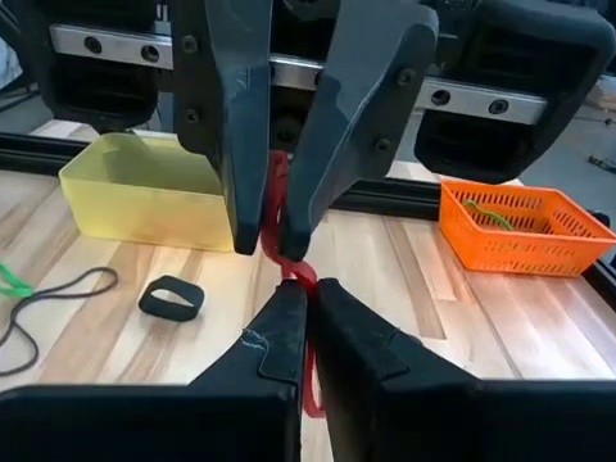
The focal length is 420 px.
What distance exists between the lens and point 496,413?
3.7 cm

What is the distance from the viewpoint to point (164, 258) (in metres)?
0.392

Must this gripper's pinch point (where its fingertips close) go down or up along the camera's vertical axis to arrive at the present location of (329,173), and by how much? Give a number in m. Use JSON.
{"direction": "up", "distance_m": 0.030}

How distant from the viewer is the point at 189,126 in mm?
139

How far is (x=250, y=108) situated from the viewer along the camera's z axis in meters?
0.101

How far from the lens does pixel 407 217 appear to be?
53.3cm

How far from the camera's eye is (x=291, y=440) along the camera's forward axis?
0.036m

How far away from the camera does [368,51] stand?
0.114 meters

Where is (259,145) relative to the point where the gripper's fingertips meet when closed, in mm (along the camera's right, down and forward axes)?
(-13, -37, -14)

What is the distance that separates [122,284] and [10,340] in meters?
0.093

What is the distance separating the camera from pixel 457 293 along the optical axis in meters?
0.417

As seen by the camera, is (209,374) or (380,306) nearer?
(209,374)

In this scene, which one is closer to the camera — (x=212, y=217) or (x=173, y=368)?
(x=173, y=368)

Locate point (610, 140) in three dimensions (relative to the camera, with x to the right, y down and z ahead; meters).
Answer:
(2.600, -0.782, 3.793)

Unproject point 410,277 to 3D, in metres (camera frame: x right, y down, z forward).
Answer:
(0.100, 0.046, 0.425)

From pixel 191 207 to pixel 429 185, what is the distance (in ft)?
1.106

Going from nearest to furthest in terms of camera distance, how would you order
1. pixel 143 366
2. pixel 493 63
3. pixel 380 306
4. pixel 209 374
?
pixel 209 374
pixel 493 63
pixel 143 366
pixel 380 306

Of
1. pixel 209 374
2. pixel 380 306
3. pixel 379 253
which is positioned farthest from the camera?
pixel 379 253

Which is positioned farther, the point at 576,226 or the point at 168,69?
the point at 576,226

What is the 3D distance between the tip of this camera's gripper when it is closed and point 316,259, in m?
0.319

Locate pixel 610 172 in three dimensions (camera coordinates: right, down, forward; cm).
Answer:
(224.8, -43.7, 328.2)

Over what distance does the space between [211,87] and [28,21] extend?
0.064m

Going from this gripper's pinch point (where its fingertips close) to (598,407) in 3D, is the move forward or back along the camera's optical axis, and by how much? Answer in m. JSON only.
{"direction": "back", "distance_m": 0.073}

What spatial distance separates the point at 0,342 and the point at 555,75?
358mm

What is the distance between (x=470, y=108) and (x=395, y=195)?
1.326 feet

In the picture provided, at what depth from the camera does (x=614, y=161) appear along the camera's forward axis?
10.996 ft

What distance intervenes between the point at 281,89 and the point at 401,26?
0.160 feet
